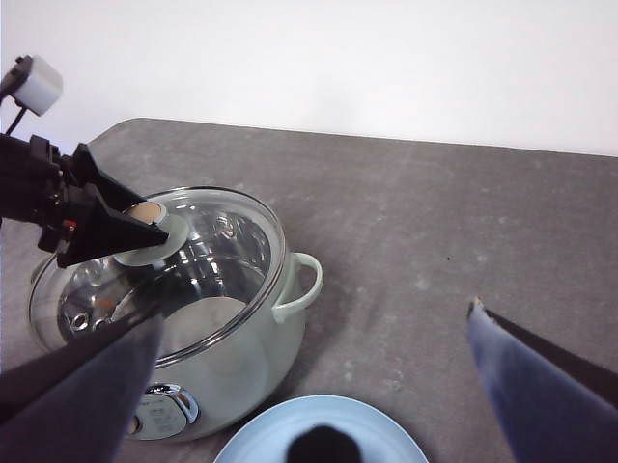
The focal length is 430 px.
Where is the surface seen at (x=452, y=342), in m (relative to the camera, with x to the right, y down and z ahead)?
(0.145, 0.121, 0.469)

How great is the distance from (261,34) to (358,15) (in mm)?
183

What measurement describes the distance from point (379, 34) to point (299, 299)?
0.498 meters

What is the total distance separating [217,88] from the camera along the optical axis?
886 millimetres

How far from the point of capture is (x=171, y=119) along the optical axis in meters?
0.993

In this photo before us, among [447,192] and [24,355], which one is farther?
[447,192]

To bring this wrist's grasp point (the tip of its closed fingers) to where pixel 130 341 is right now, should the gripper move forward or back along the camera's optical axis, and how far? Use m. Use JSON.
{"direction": "back", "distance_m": 0.027}

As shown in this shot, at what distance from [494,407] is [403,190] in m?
0.586

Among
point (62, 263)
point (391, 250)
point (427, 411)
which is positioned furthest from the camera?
point (391, 250)

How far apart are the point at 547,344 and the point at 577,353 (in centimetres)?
40.6

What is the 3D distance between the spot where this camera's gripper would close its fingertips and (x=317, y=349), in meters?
0.367

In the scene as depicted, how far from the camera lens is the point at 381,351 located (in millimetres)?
473

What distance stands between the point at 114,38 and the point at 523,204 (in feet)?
2.733

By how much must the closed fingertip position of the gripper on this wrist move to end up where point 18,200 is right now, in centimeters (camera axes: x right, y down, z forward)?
(-21.4, -4.8, 18.0)

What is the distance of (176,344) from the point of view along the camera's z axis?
49.8cm

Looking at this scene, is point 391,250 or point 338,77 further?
point 338,77

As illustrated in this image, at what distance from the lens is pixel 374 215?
2.129ft

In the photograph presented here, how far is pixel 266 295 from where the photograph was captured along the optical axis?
14.83 inches

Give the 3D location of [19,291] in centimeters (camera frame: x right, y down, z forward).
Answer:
(-42.0, 8.7, 61.8)

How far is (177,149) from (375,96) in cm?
41.2

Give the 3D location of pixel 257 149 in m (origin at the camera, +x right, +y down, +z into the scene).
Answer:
(-0.116, -0.159, 0.850)

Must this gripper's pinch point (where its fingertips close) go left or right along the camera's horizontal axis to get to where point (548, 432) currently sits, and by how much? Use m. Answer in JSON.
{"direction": "right", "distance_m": 0.050}

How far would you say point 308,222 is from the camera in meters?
0.655

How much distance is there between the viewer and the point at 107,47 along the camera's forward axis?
91.2 centimetres

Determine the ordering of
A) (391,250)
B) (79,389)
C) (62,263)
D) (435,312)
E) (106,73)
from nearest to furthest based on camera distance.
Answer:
(79,389) < (62,263) < (435,312) < (391,250) < (106,73)

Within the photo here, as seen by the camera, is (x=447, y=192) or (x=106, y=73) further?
(x=106, y=73)

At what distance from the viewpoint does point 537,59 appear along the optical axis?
629mm
